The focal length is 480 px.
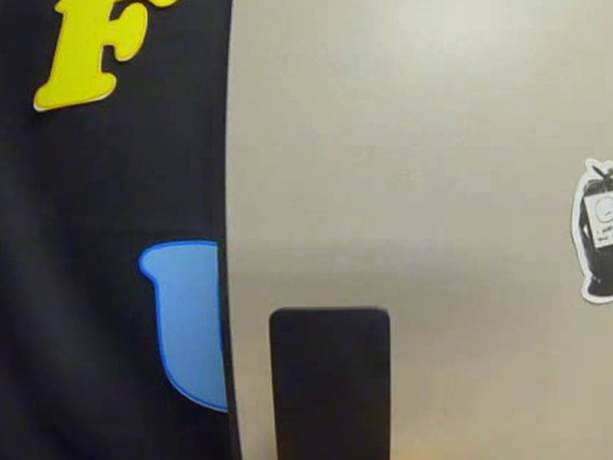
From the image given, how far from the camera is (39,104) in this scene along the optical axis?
27.30 inches

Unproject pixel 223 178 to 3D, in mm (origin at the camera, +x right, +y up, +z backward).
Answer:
(-28, 20, -155)

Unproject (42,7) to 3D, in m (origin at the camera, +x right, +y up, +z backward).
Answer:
(-0.528, 0.510, -0.714)

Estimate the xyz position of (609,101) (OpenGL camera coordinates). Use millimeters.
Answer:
(110, 56, -139)

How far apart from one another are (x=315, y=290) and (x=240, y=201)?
0.041 meters

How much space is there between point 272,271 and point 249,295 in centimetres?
1.2

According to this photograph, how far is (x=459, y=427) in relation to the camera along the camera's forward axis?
137 mm

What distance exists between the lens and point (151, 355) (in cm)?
68.8

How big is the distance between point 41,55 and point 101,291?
513 millimetres

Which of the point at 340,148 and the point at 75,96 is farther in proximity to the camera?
the point at 75,96

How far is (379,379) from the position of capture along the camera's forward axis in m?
0.110

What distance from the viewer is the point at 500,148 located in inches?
5.72

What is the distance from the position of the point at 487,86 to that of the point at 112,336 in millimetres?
691

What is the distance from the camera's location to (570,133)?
0.141 meters

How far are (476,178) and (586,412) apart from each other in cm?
10.4

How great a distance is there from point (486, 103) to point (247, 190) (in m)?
0.089

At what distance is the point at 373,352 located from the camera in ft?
0.366

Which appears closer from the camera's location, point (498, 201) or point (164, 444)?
point (498, 201)

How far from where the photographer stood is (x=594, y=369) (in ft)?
0.438

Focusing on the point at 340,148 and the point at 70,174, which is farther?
the point at 70,174

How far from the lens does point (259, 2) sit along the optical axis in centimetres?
16.2
